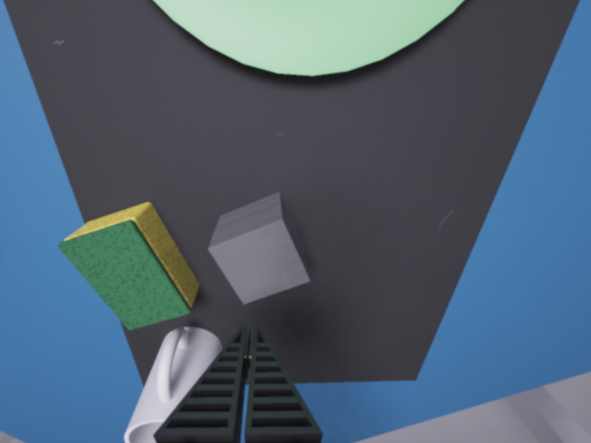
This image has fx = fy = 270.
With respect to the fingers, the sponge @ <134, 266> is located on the left.
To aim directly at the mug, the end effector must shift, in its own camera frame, down.
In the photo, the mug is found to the left of the gripper.
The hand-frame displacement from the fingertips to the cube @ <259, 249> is 0.2cm right, 1.3cm up and 6.2cm forward.
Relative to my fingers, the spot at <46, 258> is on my left.
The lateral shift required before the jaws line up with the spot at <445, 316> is 20.1cm right.
